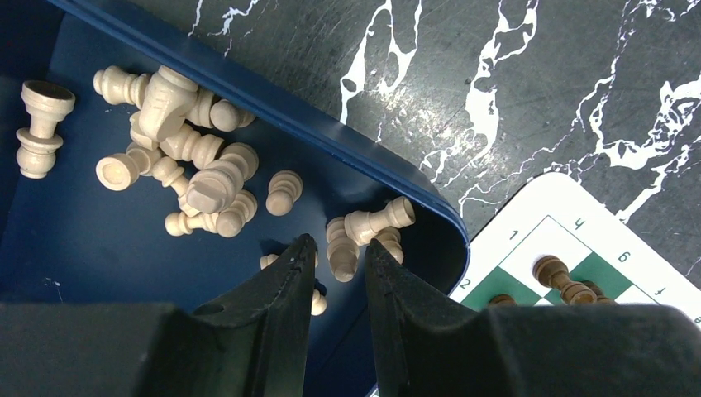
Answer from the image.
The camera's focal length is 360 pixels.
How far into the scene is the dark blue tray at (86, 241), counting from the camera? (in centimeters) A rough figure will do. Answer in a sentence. The camera sees the dark blue tray at a depth of 18 cm.
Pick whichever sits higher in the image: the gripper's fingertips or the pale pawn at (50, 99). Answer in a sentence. In the image, the pale pawn at (50, 99) appears higher than the gripper's fingertips.
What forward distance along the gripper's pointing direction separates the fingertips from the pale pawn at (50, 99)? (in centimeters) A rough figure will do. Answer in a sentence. Only counting the approach direction, the pale pawn at (50, 99) is forward of the fingertip plane by 4 cm.
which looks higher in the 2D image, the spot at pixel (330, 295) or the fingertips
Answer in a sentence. In the 2D image, the fingertips appear higher than the spot at pixel (330, 295).
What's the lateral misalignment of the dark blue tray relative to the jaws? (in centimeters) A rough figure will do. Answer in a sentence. The off-center distance of the dark blue tray from the gripper centerline is 13 cm left.
